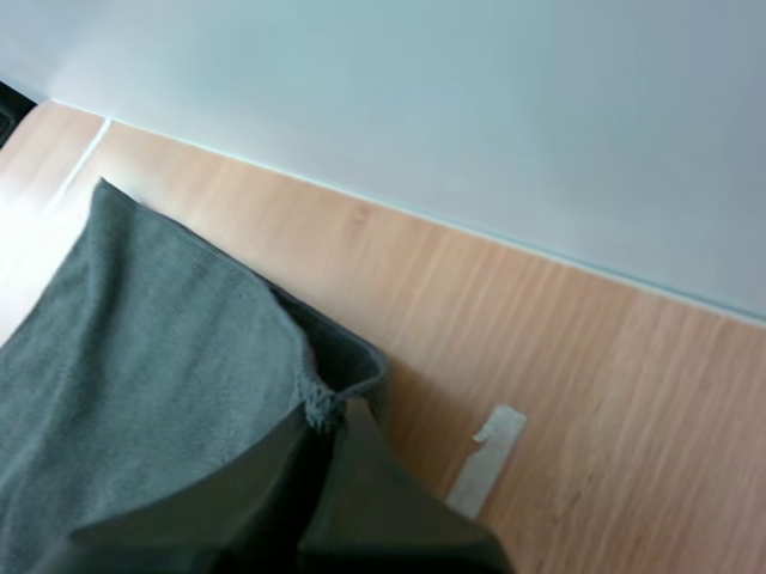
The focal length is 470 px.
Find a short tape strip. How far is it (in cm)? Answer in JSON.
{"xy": [485, 470], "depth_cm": 17.4}
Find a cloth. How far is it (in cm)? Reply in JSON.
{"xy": [145, 347], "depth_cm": 27.1}
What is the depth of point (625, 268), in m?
0.182
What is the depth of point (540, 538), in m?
0.157
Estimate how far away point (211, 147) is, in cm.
34.6
